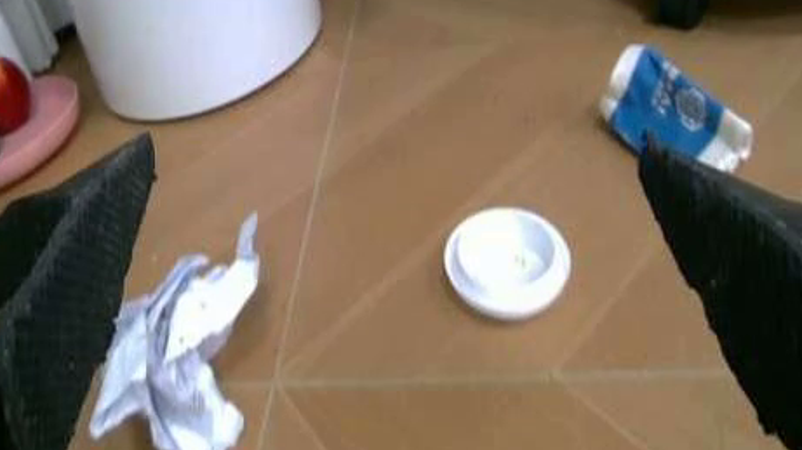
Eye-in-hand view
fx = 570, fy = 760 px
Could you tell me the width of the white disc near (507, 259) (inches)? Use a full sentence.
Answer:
The breadth of the white disc near (507, 259) is about 3.9 in.
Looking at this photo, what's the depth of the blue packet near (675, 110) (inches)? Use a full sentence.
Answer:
The camera sees the blue packet near (675, 110) at a depth of 19.6 in.
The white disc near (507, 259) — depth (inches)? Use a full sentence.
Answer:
The camera's distance to the white disc near (507, 259) comes out to 18.3 in.
